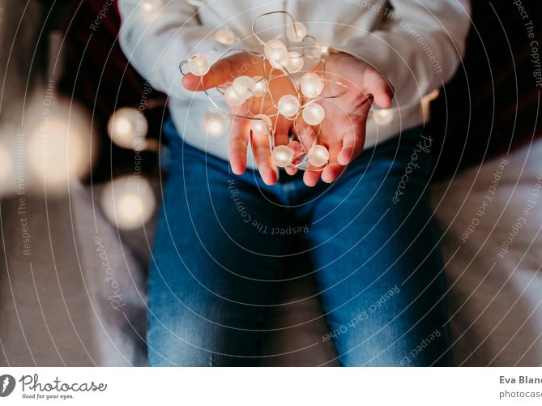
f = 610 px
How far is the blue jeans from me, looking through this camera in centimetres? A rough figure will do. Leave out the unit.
60
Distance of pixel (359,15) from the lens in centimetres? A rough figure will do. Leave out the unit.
62
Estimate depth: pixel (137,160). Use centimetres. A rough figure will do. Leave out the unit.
62
